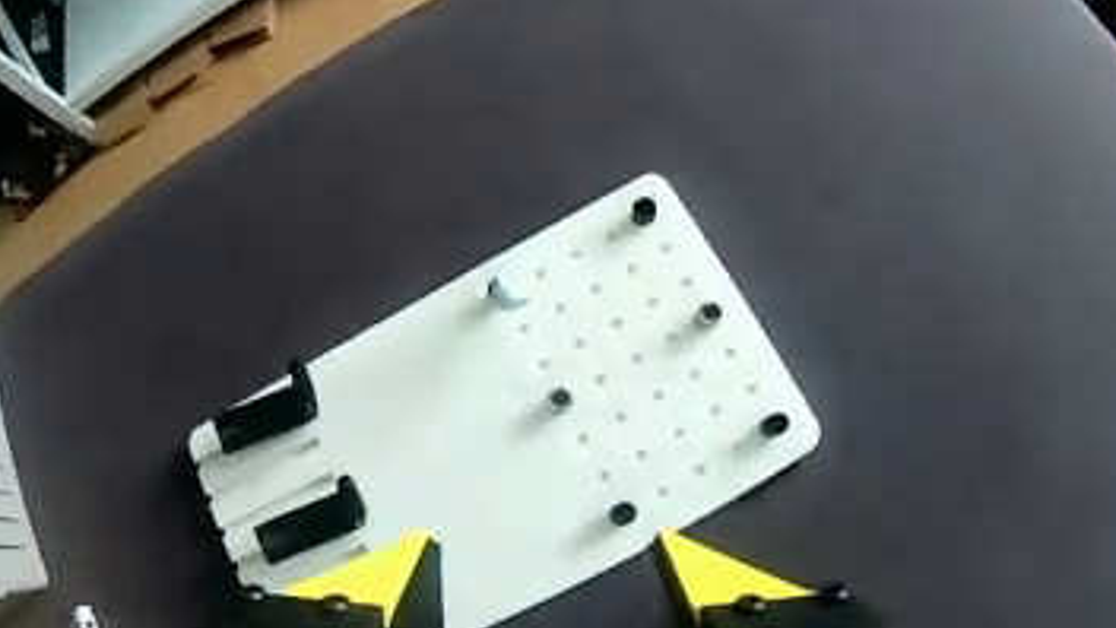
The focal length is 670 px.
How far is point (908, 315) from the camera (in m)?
0.312
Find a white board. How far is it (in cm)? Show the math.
Position in the image: (543, 394)
Edges: (419, 301), (580, 586)
Apparent span = √((580 − 419)² + (586 − 301)²) = 327 px
Real span ≈ 16.0 cm
Depth = focal length × real span ÷ apparent span = 670 × 16.0 ÷ 327 = 32.8 cm
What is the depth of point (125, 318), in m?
0.366
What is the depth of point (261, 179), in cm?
37.8
